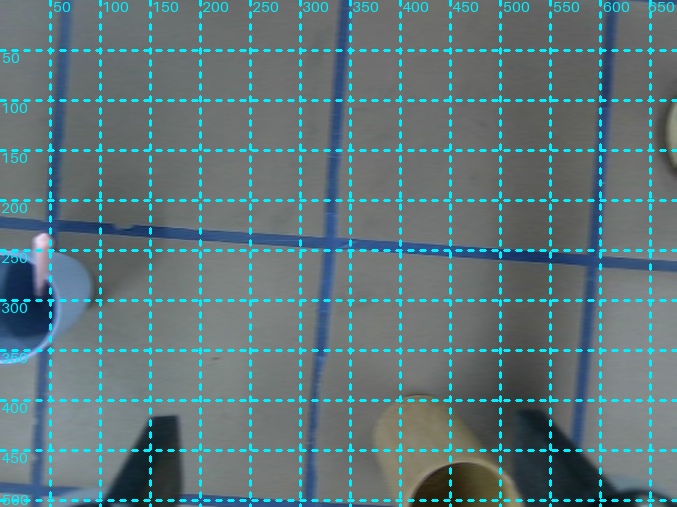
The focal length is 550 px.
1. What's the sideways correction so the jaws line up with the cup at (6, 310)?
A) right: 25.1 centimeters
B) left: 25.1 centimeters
B)
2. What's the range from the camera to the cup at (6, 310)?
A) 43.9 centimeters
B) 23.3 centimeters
A)
